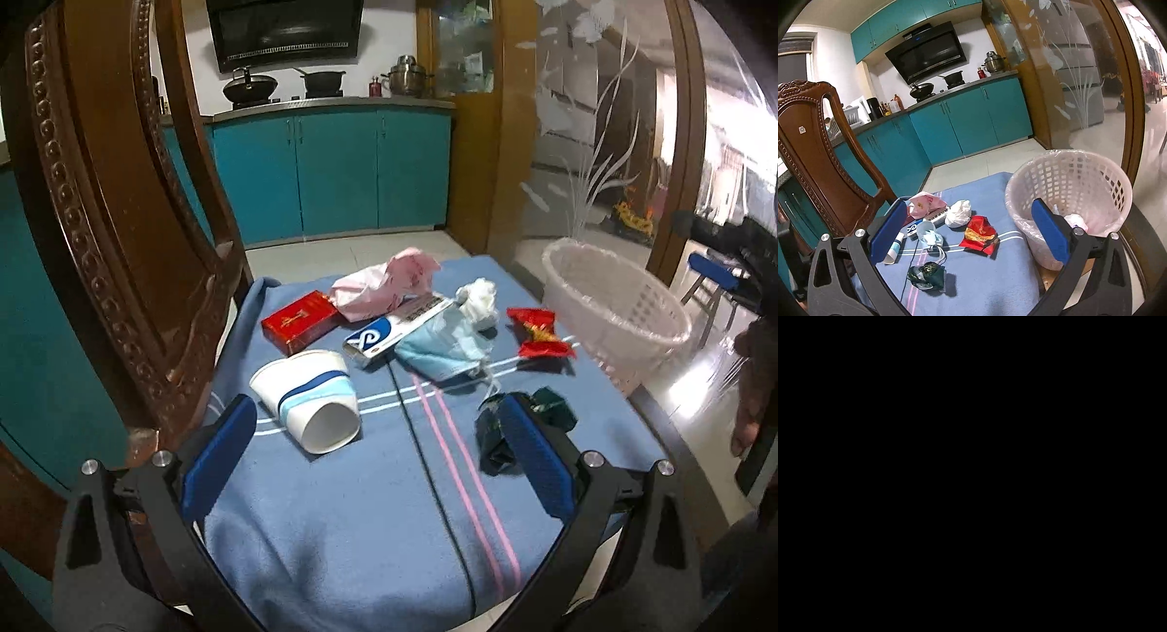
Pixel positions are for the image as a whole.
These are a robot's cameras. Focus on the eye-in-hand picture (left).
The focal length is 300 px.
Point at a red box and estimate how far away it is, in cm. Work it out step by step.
Location: (300, 321)
Edges: (271, 342), (332, 304)
Size in the image = √((332 - 271)² + (342 - 304)²) = 72 px
Physical size ≈ 8.3 cm
Depth = focal length × physical size / size in the image = 300 × 8.3 / 72 = 34.6 cm
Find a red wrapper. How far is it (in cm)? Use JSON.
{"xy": [538, 333], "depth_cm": 27.1}
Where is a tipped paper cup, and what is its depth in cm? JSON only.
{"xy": [311, 401], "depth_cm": 21.0}
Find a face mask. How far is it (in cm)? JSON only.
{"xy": [438, 350], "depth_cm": 26.1}
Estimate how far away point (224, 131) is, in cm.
113.0
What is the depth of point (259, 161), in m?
1.275
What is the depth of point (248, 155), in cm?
124.3
